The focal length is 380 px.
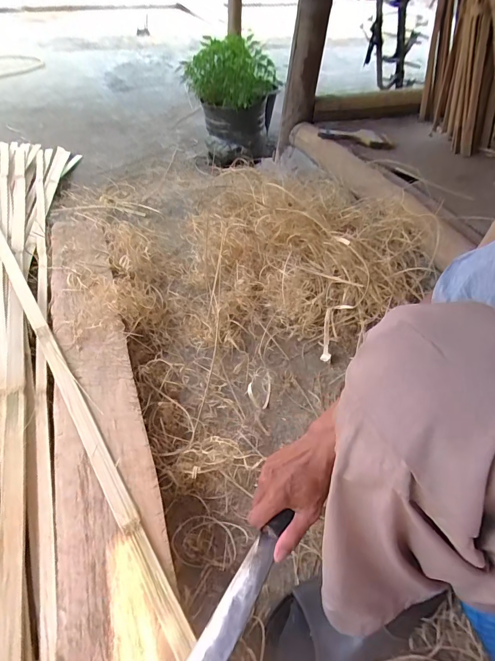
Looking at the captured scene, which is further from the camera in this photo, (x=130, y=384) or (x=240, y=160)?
(x=240, y=160)

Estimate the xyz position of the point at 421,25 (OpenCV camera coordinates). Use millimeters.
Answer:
(566, -991, 1235)

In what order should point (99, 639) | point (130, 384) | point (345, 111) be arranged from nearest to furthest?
point (99, 639), point (130, 384), point (345, 111)

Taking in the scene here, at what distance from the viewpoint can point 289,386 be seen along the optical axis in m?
0.731

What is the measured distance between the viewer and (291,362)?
778 mm

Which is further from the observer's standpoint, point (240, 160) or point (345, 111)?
point (240, 160)

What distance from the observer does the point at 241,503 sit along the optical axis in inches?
23.06

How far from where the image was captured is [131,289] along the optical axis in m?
0.762

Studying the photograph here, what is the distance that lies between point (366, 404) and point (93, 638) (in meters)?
0.400

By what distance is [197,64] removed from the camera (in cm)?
125.5

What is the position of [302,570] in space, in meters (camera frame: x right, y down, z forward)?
(0.077, 0.335, 0.531)

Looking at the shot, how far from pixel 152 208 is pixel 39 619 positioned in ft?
3.214

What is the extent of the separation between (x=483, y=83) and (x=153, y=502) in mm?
1363

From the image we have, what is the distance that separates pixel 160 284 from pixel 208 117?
0.747m

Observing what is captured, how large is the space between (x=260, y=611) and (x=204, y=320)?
0.513 metres

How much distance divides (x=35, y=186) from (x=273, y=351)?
3.050ft

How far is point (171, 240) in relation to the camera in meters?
1.028

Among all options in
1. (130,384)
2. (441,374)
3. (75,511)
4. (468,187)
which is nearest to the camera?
(441,374)

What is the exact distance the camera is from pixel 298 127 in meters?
1.152

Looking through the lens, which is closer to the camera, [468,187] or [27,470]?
[27,470]

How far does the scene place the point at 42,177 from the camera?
119.3 cm

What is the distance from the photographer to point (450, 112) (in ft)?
3.861

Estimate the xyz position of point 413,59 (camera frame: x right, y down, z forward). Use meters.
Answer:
(0.564, -0.921, 1.291)
